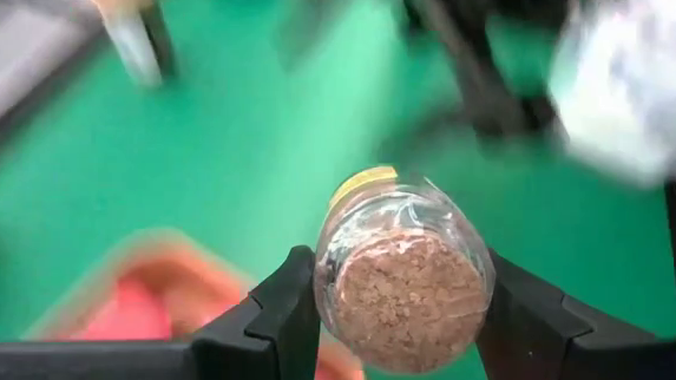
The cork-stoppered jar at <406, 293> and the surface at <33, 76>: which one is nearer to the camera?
the cork-stoppered jar at <406, 293>
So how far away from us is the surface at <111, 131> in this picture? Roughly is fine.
17 inches
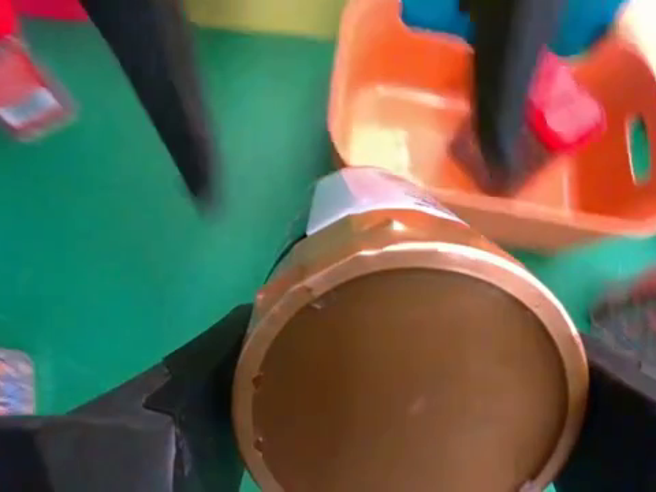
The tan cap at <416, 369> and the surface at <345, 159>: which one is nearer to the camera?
the tan cap at <416, 369>
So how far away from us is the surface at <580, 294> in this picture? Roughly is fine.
12 inches
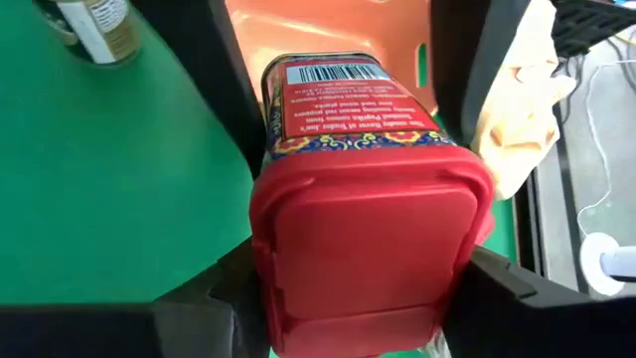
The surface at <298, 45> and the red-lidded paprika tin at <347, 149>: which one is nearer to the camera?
the red-lidded paprika tin at <347, 149>
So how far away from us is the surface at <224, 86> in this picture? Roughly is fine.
3 inches
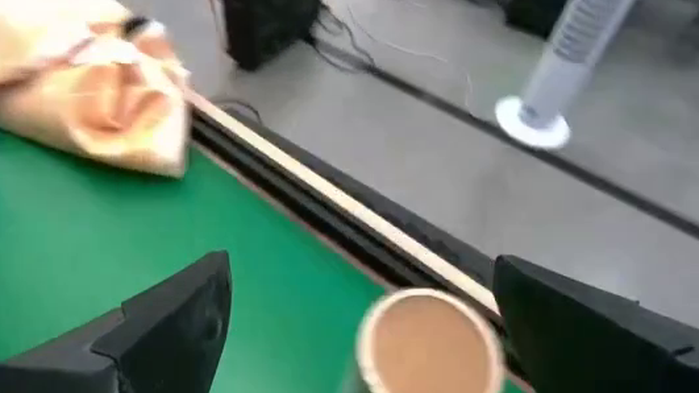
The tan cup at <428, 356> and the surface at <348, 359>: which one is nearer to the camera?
the tan cup at <428, 356>
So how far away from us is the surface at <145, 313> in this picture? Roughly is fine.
3 inches
